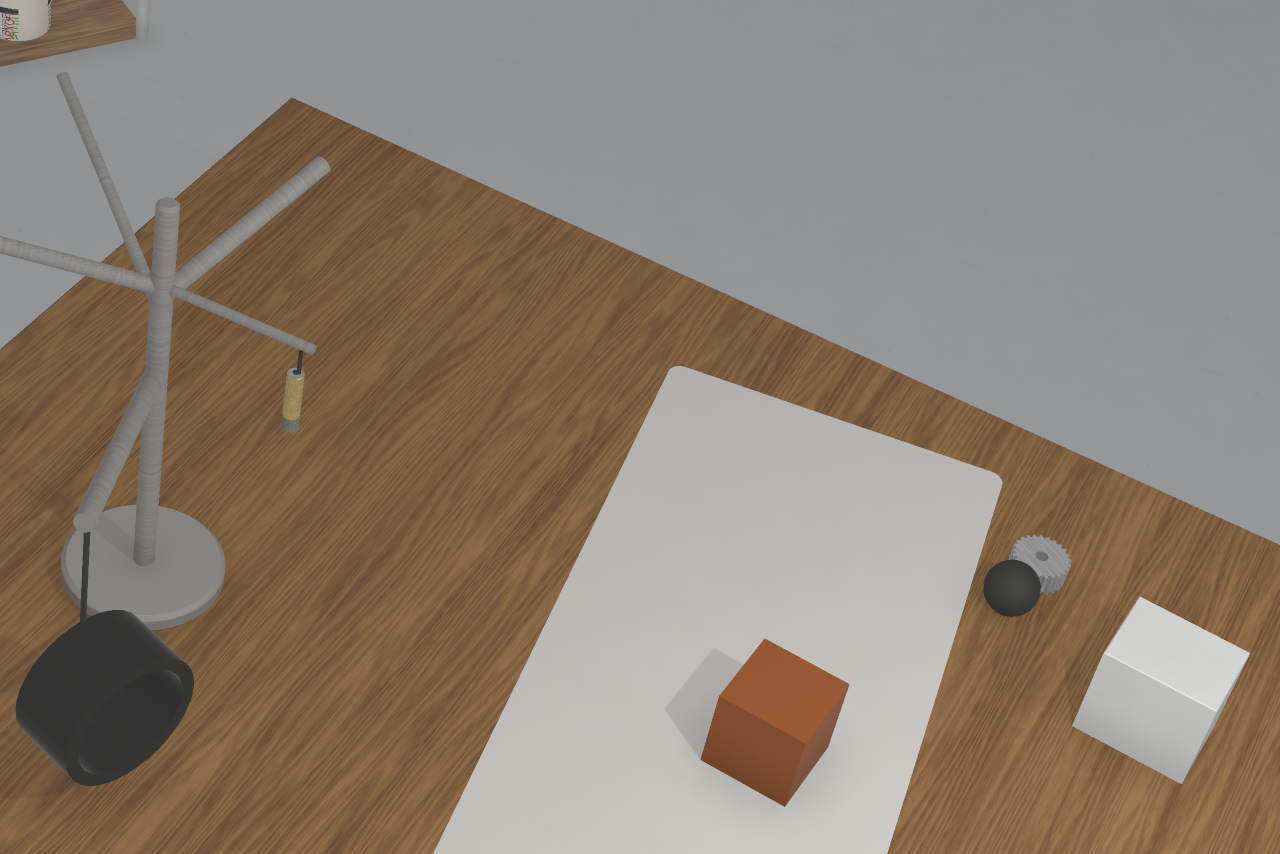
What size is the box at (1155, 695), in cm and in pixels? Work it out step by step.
True size ≈ 9.7 cm
Opposite edges: (1126, 753), (1192, 623)
Size in the image = √((1192 - 1126)² + (753 - 623)²) = 146 px
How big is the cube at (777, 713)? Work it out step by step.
True size ≈ 8.7 cm
Opposite edges: (740, 781), (806, 661)
Size in the image = √((806 - 740)² + (781 - 661)²) = 137 px
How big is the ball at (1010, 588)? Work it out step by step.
True size ≈ 3.9 cm
Opposite edges: (983, 588), (1040, 588)
Size in the image = 1040 - 983 = 57 px
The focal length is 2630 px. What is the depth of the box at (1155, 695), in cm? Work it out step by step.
Depth = focal length · true size / size in the image = 2630 · 9.7 / 146 = 174.7 cm
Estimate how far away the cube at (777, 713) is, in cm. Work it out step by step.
Depth = focal length · true size / size in the image = 2630 · 8.7 / 137 = 167.0 cm
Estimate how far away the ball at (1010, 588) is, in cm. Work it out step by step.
Depth = focal length · true size / size in the image = 2630 · 3.9 / 57 = 179.9 cm
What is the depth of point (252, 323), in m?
1.545
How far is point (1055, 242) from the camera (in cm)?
349.8
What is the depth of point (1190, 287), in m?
3.477
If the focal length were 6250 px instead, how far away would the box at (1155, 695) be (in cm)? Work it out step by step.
Depth = focal length · true size / size in the image = 6250 · 9.7 / 146 = 415.2 cm
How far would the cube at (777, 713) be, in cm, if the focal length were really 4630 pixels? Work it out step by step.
Depth = focal length · true size / size in the image = 4630 · 8.7 / 137 = 294.0 cm
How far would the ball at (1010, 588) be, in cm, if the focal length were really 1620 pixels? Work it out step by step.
Depth = focal length · true size / size in the image = 1620 · 3.9 / 57 = 110.8 cm
